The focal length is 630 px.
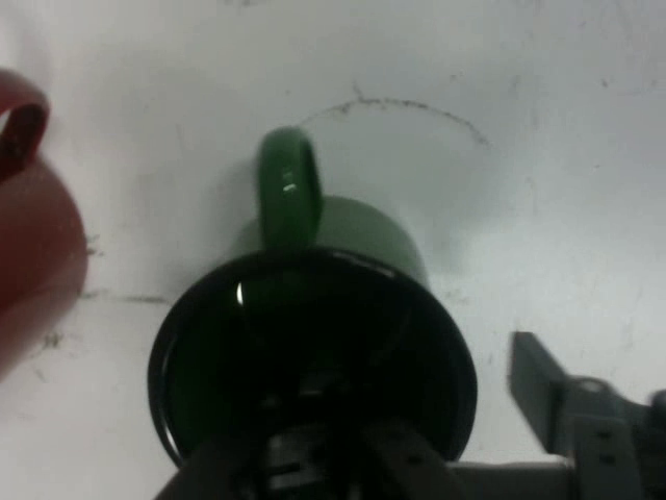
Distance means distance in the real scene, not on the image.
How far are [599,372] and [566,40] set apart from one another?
5.03 inches

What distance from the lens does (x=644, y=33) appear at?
0.207 meters

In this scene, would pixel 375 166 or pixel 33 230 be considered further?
pixel 375 166

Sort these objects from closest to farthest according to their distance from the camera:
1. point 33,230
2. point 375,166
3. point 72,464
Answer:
point 33,230
point 375,166
point 72,464

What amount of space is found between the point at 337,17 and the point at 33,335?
0.144m

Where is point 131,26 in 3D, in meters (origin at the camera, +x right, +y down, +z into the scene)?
(-0.068, -0.075, 0.213)

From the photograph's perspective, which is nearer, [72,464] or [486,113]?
[486,113]

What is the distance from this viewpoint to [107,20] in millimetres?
212

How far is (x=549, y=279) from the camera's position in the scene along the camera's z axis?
0.780 ft

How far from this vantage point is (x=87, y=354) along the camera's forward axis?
0.846 feet

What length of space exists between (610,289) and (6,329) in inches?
8.07

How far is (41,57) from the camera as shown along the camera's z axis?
0.714ft

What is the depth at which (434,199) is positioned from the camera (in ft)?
0.750

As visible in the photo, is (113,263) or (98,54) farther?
(113,263)

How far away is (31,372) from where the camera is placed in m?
0.262

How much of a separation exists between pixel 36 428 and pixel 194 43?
0.176 m

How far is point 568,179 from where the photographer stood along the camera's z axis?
0.224m

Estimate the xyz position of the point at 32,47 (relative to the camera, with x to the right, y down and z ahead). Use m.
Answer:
(-0.103, -0.069, 0.217)

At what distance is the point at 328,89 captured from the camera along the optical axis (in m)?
0.216

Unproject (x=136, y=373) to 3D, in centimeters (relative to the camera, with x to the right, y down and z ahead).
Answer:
(-8.1, 5.1, 26.0)

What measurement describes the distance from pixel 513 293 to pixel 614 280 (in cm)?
3.7

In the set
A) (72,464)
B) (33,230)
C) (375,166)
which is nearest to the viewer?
(33,230)
